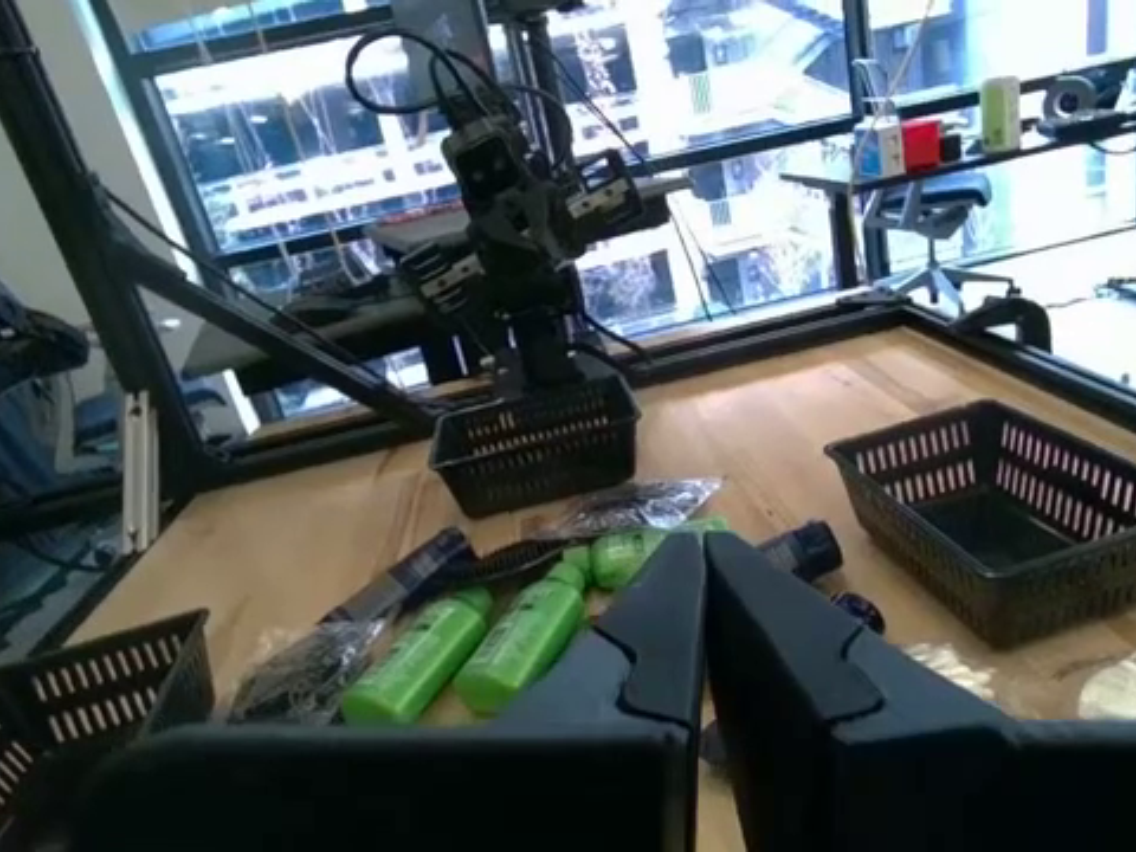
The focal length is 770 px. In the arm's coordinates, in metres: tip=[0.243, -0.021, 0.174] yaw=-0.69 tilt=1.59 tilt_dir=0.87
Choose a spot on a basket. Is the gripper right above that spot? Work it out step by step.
Basket: pixel (1035, 528)
Spot straight below the gripper: below the image
Gap right in the image ≈ 0.175 m
Gap up in the image ≈ 0.279 m
Image right, in the arm's axes = (cos(yaw), sin(yaw)) = (cos(-0.69), sin(-0.69)) = (0.771, -0.637)
Image up, in the arm's axes = (-sin(yaw), cos(yaw)) = (0.637, 0.771)
Move = gap right × image right + gap up × image up = 0.175 × (0.771, -0.637) + 0.279 × (0.637, 0.771) = (0.313, 0.104) m
Target = tip + move = (0.243, -0.021) + (0.313, 0.104) = (0.556, 0.083) m
Length of the move = √(0.313² + 0.104²) = 0.330 m
Lined up (within 0.02 m)? 0.330 ≥ 0.02, so no
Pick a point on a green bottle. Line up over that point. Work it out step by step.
Green bottle: pixel (394, 694)
Spot straight below the gripper: below the image
Gap right in the image ≈ -0.160 m
Gap up in the image ≈ 0.200 m
Image right, in the arm's axes = (cos(yaw), sin(yaw)) = (cos(-0.69), sin(-0.69)) = (0.771, -0.637)
Image up, in the arm's axes = (-sin(yaw), cos(yaw)) = (0.637, 0.771)
Move = gap right × image right + gap up × image up = -0.160 × (0.771, -0.637) + 0.200 × (0.637, 0.771) = (0.004, 0.256) m
Target = tip + move = (0.243, -0.021) + (0.004, 0.256) = (0.247, 0.235) m
Length of the move = √(0.004² + 0.256²) = 0.256 m
Lined up to begin with (within 0.02 m)? 0.256 ≥ 0.02, so no
